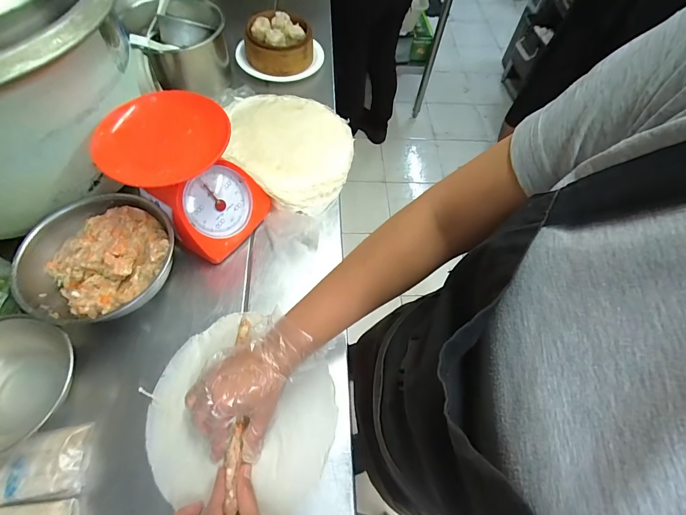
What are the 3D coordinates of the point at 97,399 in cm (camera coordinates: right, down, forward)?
(-31.3, 18.0, 44.5)

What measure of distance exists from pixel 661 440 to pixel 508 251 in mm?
114

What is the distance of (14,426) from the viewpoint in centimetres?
40.8

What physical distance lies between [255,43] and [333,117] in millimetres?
233

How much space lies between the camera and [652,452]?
0.478 feet

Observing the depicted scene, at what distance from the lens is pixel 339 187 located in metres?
0.619

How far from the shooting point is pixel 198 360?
1.520 feet

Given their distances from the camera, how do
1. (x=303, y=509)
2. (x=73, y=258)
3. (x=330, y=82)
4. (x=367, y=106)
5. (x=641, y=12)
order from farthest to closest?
(x=367, y=106) > (x=641, y=12) > (x=330, y=82) > (x=73, y=258) > (x=303, y=509)

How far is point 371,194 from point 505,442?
5.009ft

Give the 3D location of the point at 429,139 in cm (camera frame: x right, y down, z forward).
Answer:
(48.4, -66.1, 196.1)

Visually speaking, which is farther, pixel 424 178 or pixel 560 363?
pixel 424 178

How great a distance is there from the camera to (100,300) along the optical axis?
1.439 ft

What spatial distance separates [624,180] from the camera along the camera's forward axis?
0.181 m

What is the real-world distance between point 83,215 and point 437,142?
1819mm

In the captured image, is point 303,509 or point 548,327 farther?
point 303,509

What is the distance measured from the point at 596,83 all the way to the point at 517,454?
22.6 cm

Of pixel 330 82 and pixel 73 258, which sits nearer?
pixel 73 258

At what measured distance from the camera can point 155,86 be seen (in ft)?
1.873

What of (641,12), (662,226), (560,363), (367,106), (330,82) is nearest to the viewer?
(662,226)

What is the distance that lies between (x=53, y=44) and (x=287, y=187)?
0.315 meters

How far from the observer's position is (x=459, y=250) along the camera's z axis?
1.137 feet

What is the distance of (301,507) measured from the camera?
1.288ft

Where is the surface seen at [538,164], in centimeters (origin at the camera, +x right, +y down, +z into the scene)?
(13.7, -6.5, 24.6)
